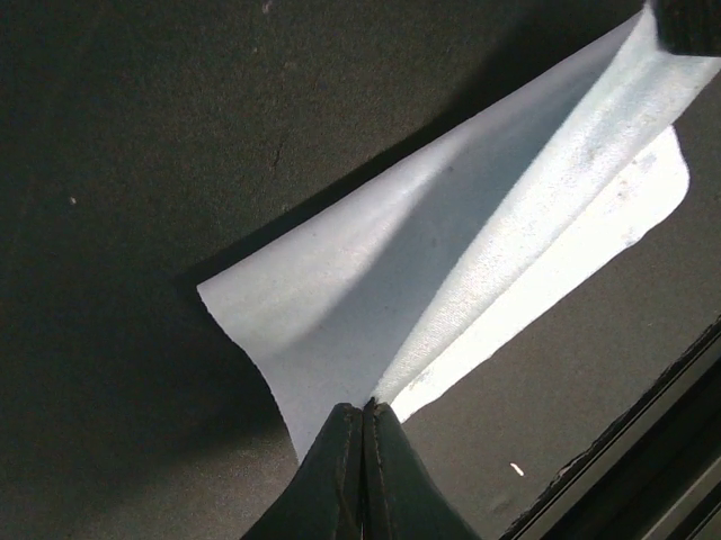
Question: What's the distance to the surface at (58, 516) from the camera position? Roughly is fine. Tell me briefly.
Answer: I'd estimate 101 millimetres.

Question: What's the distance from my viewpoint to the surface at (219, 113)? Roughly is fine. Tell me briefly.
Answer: 100 millimetres.

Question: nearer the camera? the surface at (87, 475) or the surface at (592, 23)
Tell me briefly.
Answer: The surface at (87, 475), I think.

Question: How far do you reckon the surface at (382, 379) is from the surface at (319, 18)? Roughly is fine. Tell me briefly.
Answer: Looks like 89 millimetres.

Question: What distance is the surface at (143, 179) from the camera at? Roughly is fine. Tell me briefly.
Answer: It's about 97 millimetres away.

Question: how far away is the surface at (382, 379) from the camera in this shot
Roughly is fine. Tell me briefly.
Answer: It's roughly 112 millimetres from the lens.

